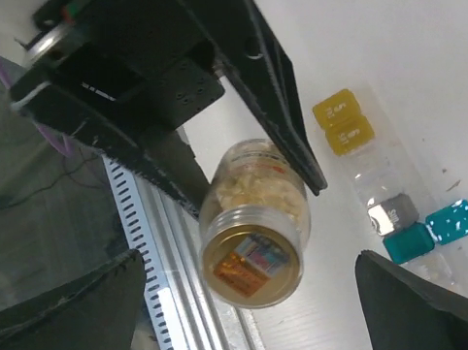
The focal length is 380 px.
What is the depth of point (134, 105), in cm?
19.0
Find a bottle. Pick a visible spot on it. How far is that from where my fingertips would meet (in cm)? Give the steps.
Where the fingertips would meet: pixel (251, 256), depth ~ 14.9 cm
Bottle: pixel (254, 216), depth ~ 13.5 cm
Forward = object depth - fingertip depth = 13.5 - 14.9 = -1.4 cm
Right of the fingertips ~ 0.1 cm
Down from the fingertips ~ -1.6 cm
Distance = sqrt(forward**2 + right**2 + down**2) = sqrt((-1.4)**2 + 0.1**2 + (-1.6)**2) = 2.1 cm
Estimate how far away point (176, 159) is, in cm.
20.0
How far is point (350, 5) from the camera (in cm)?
39.6
